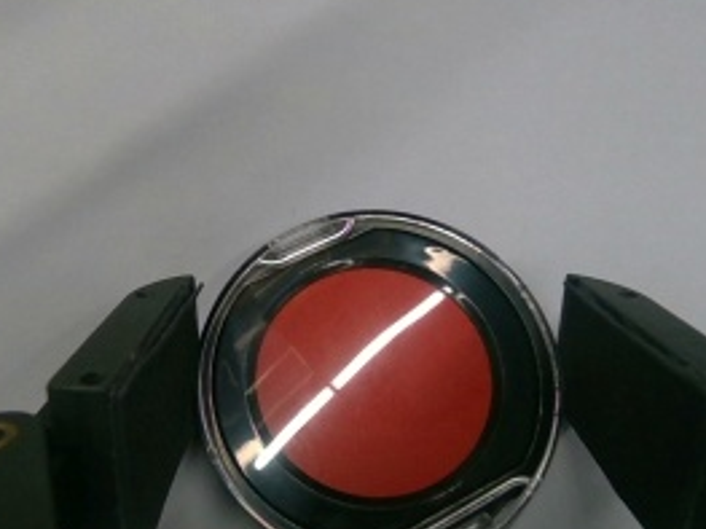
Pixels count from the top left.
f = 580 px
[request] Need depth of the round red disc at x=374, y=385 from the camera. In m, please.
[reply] 0.084 m
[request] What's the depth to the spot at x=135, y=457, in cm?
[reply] 6.7 cm
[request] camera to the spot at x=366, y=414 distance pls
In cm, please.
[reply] 8.2 cm
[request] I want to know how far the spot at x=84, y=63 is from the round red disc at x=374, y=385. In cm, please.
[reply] 11.1 cm
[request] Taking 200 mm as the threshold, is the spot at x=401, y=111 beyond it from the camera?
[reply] no
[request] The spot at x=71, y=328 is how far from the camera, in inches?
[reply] 4.3 in
